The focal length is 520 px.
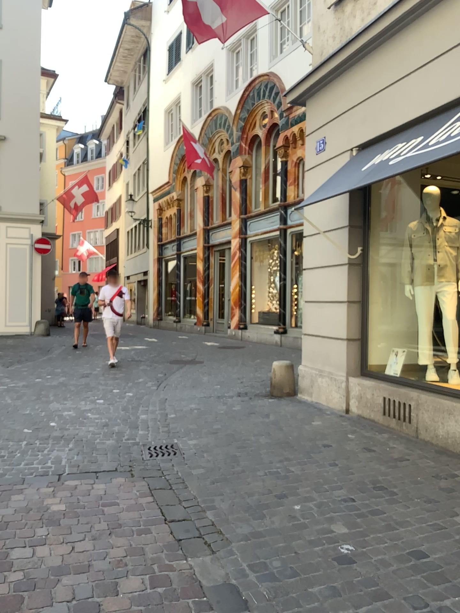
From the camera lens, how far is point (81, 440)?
14.7ft

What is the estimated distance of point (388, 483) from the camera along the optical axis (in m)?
3.47

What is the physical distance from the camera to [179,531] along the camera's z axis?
9.39 ft

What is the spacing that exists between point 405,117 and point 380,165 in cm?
71

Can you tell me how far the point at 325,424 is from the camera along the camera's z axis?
4.95 meters

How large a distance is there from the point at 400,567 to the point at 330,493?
90cm

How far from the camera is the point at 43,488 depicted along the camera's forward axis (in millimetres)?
3357

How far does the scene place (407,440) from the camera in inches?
173

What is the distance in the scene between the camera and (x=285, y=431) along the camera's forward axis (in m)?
4.76

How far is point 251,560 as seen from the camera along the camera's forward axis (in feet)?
8.38

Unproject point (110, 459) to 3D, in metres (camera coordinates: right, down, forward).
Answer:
(-0.94, 1.21, 4.02)

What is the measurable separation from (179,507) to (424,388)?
2.42 meters

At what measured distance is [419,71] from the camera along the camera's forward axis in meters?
4.47

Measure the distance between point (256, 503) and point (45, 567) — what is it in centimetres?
131

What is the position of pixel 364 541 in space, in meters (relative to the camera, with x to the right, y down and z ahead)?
(0.70, 1.24, 2.71)

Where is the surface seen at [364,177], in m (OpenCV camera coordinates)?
(1.11, -1.06, 4.28)

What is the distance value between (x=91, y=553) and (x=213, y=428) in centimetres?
238
